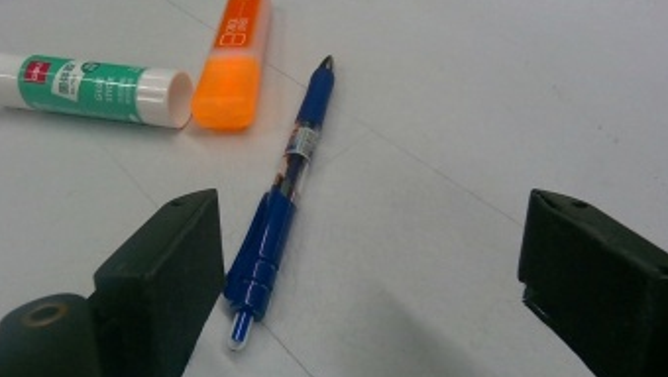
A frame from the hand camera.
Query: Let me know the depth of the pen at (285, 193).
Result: It's 0.161 m away.
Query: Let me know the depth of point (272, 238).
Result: It's 0.148 m away.
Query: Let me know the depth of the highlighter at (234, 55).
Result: It's 0.202 m away.
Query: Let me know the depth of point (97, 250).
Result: It's 0.157 m away.
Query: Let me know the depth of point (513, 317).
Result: It's 0.139 m away.
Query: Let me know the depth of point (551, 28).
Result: It's 0.247 m away.
